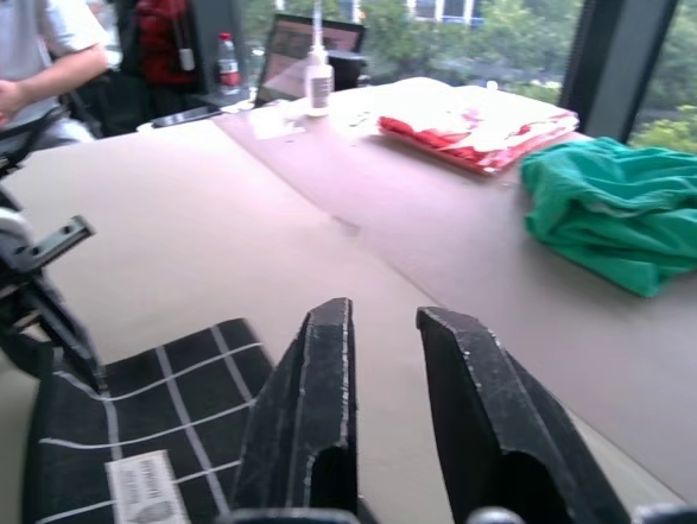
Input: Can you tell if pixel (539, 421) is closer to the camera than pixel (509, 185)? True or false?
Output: True
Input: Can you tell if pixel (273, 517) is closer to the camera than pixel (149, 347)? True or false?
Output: True
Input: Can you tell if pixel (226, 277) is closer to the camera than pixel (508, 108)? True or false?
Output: True
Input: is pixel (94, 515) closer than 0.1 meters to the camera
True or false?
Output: False
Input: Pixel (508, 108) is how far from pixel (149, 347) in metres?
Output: Best guess: 0.59 meters.
